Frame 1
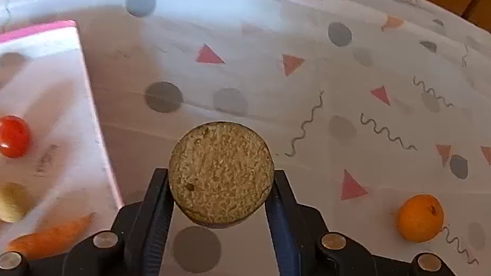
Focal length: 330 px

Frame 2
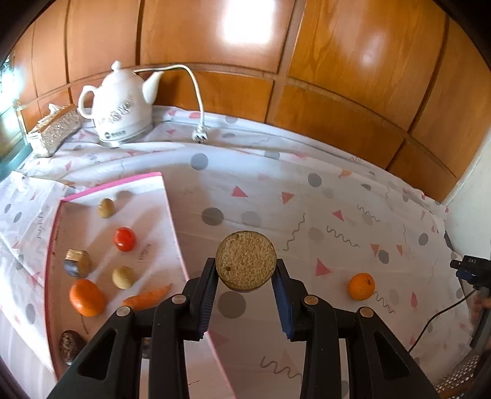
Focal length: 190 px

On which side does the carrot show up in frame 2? left
